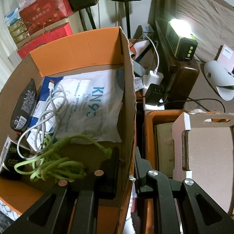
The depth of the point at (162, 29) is 16.5in.
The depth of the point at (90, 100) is 8.1in.
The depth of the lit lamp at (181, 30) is 9.4in.
